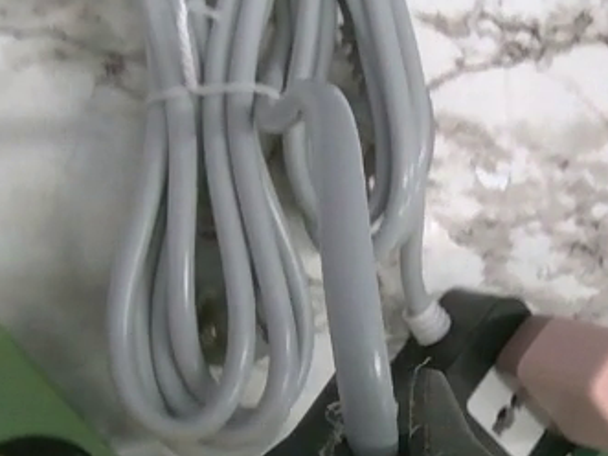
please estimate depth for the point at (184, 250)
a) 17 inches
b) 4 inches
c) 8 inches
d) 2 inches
c
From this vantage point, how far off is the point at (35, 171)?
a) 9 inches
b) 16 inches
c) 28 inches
a
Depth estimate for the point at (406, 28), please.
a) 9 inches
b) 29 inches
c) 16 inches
a
